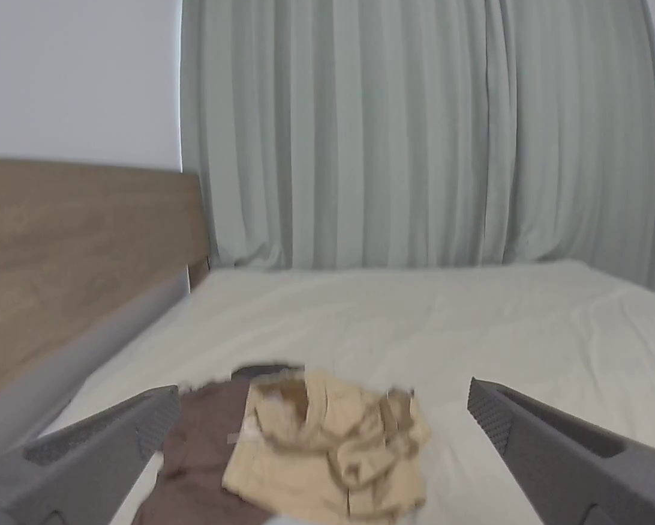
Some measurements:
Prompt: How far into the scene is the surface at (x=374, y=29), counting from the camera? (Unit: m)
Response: Roughly 1.212 meters

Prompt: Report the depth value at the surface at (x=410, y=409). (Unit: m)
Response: Roughly 0.424 meters

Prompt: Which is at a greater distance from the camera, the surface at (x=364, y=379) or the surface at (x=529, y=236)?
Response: The surface at (x=529, y=236)

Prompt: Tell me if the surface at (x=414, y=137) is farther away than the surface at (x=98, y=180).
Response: Yes

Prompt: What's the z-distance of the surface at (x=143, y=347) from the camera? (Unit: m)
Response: Roughly 0.731 meters

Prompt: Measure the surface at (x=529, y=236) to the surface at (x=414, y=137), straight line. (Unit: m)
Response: Roughly 0.805 meters

